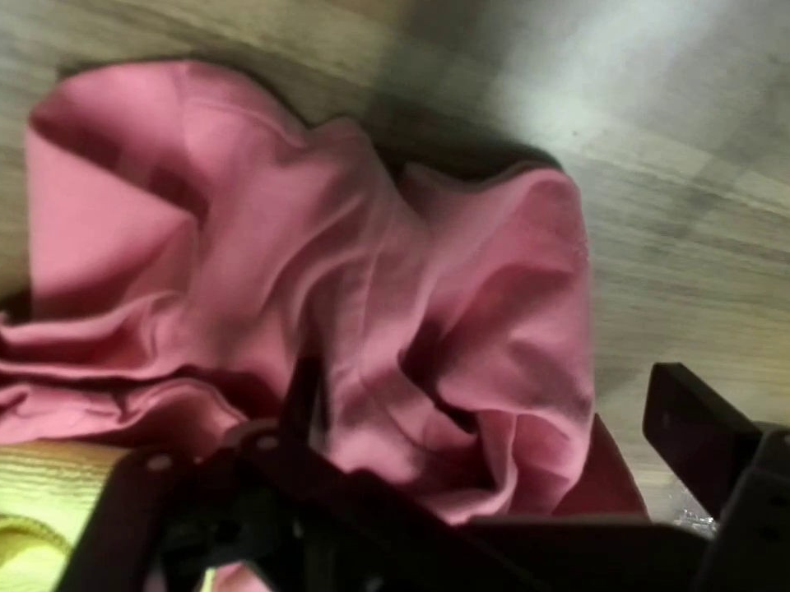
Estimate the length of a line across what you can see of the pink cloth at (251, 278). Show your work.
Real span ≈ 13.2 cm
Opposite edges: (30, 241), (588, 336)
Apparent span = √((588 - 30)² + (336 - 241)²) = 566 px
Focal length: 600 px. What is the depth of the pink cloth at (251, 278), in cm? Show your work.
Depth = focal length × real span / apparent span = 600 × 13.2 / 566 = 14.0 cm
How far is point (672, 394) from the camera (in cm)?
14.7
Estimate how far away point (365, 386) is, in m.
0.146
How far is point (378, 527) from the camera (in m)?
0.085
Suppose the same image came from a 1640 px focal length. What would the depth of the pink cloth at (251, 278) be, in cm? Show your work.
Depth = focal length × real span / apparent span = 1640 × 13.2 / 566 = 38.2 cm
